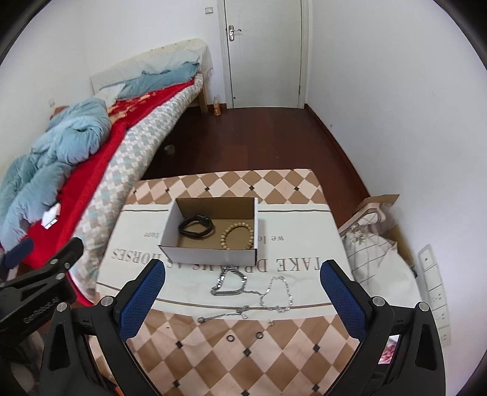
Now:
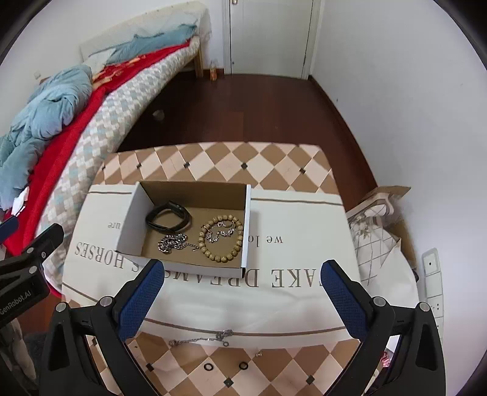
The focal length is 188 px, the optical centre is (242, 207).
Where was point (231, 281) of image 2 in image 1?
[246, 268]
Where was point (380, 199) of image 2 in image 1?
[370, 208]
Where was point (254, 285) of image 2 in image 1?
[264, 271]
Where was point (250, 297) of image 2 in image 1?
[261, 279]
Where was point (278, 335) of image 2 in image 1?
[285, 308]
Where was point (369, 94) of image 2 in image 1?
[357, 116]
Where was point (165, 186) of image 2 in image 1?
[194, 202]
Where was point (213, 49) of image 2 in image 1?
[215, 85]
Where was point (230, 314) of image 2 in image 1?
[247, 293]
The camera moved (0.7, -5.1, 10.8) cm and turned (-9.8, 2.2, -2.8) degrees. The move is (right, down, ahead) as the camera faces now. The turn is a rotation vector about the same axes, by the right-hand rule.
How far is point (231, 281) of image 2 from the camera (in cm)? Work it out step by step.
Same point in image 1: (246, 268)
Lens distortion: small
With the camera's turn undone = (246, 268) rotated by (9.8, -2.2, 2.8) degrees = (237, 234)
Parallax in y = 234 − 281 = -47 px
Pixels from centre = 234 − 207 = 27 px
Depth = (focal length × move down − pixels from centre × move ahead) / parallax = (188 × (-5.1) − 27 × 10.8) / (-47) = (-958.8 − 291.6) / (-47) = -1250.4 / (-47) = 26.6 cm
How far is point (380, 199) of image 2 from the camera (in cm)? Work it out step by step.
Same point in image 1: (370, 208)
Lens distortion: too large to triangulate
Depth by eye ≈ 53.9 cm
